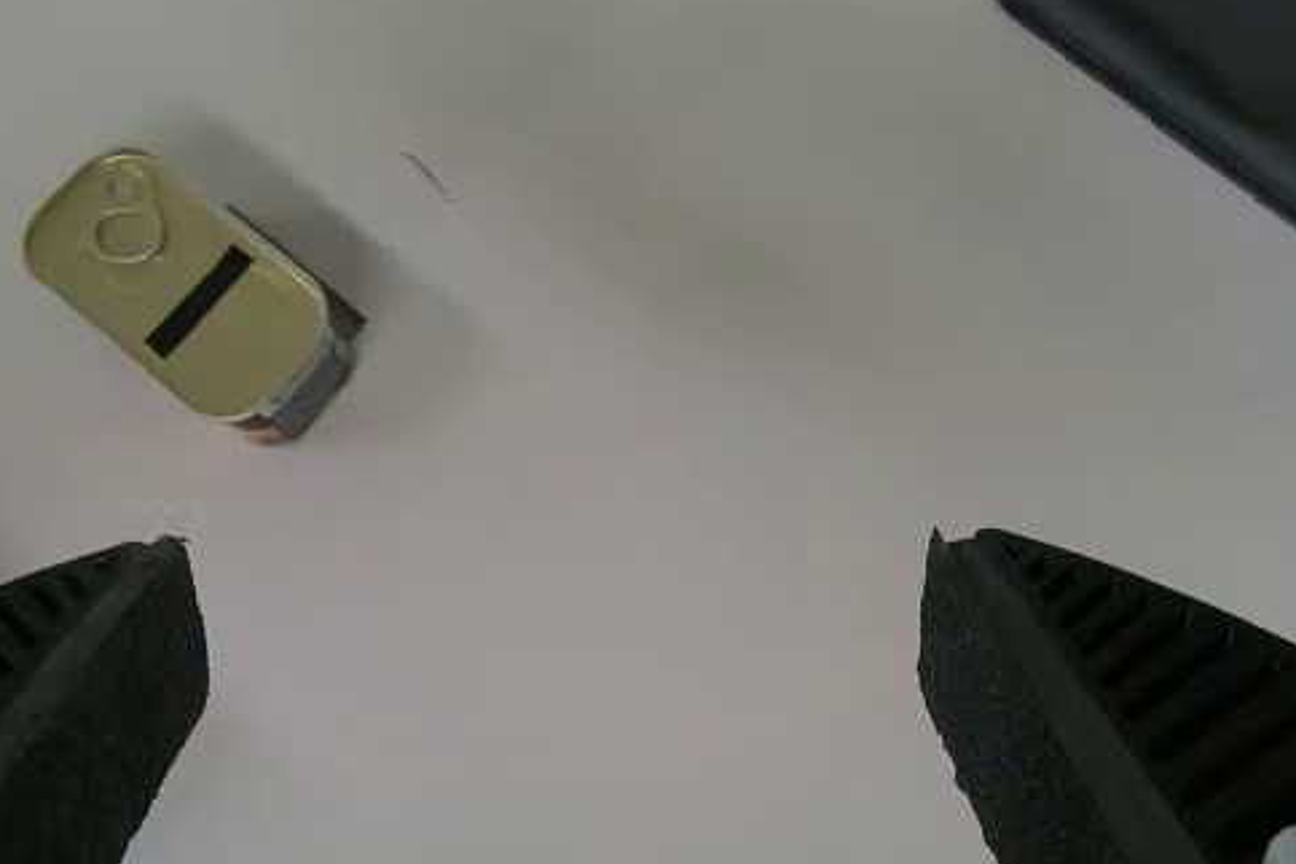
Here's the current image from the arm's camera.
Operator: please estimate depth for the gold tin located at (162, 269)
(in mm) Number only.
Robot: 335
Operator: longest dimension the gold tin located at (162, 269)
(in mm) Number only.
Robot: 107
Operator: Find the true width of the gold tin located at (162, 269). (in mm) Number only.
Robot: 55
